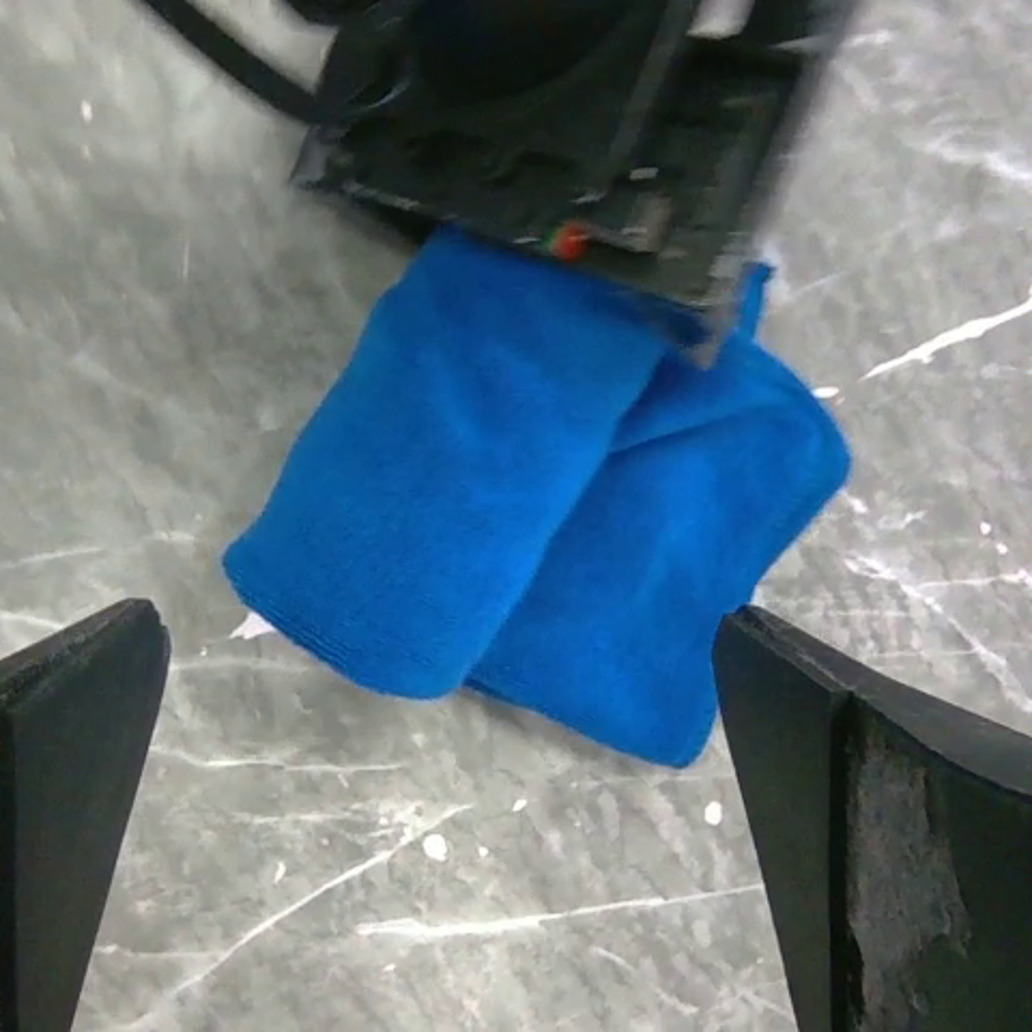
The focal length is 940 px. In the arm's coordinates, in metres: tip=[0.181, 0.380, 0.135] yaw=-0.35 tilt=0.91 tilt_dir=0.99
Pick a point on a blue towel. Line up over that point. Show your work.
Blue towel: pixel (549, 489)
Spot straight below the gripper: (377, 599)
Error right in the picture ≈ 0.038 m
Error up in the picture ≈ 0.024 m
Picture right, in the arm's axes = (cos(yaw), sin(yaw)) = (cos(-0.35), sin(-0.35)) = (0.939, -0.343)
Picture up, in the arm's axes = (-sin(yaw), cos(yaw)) = (0.343, 0.939)
Move = error right * picture right + error up * picture up = 0.038 * (0.939, -0.343) + 0.024 * (0.343, 0.939) = (0.044, 0.010) m
Target = tip + move = (0.181, 0.380) + (0.044, 0.010) = (0.225, 0.390) m
Distance to move = sqrt(0.044^2 + 0.010^2) = 0.045 m
Lined up to begin with (within 0.02 m)? 0.045 >= 0.02, so no
